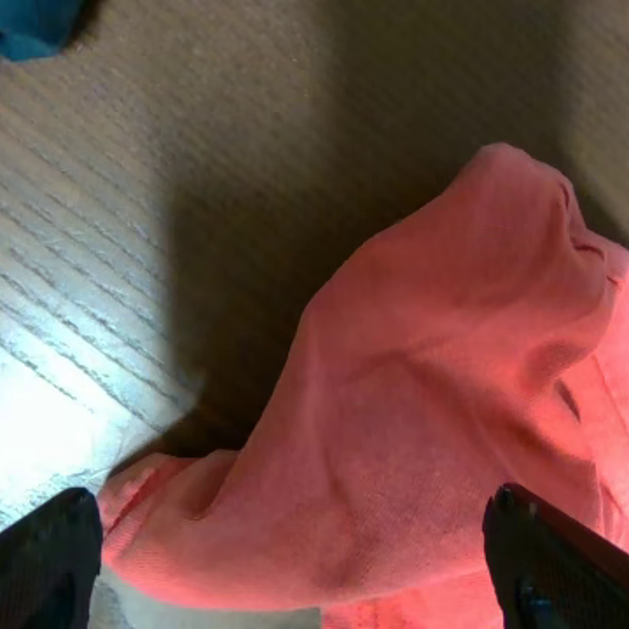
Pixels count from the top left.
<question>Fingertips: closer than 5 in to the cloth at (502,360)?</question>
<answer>yes</answer>
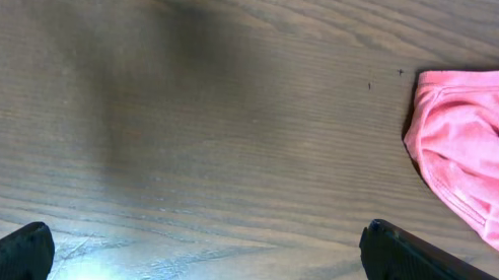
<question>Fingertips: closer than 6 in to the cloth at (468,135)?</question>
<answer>no</answer>
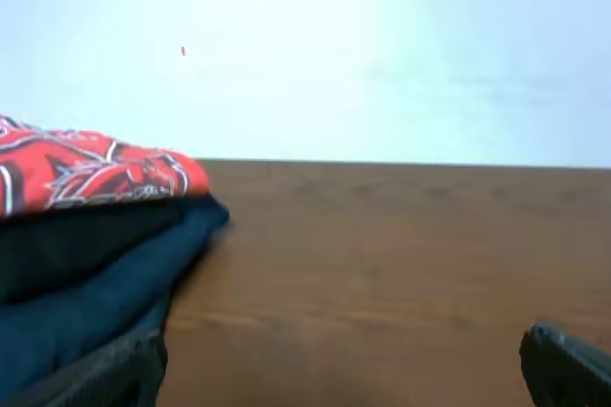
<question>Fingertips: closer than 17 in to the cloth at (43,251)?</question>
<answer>yes</answer>
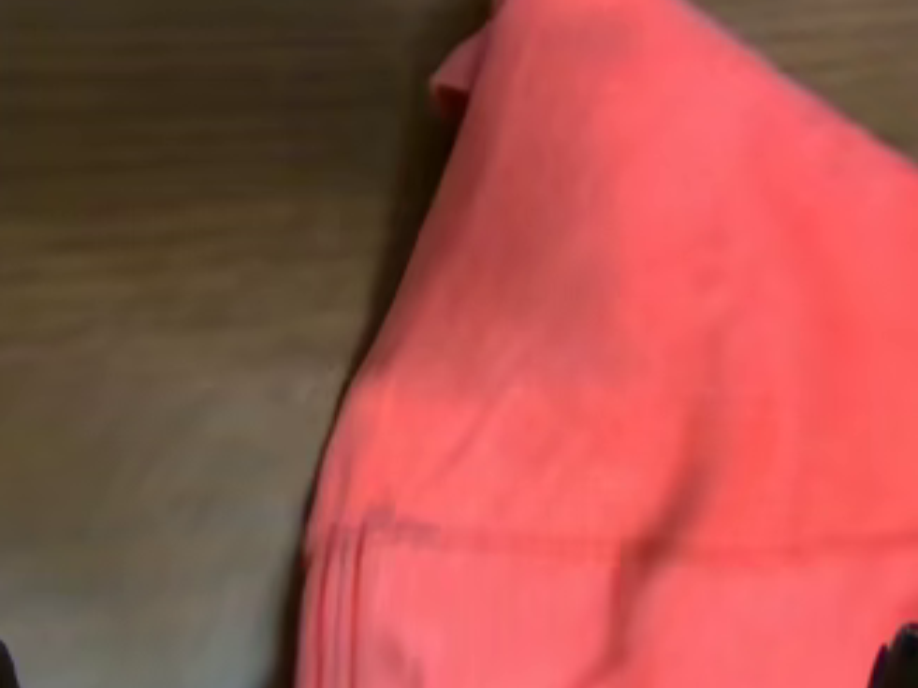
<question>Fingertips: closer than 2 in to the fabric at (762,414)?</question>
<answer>no</answer>
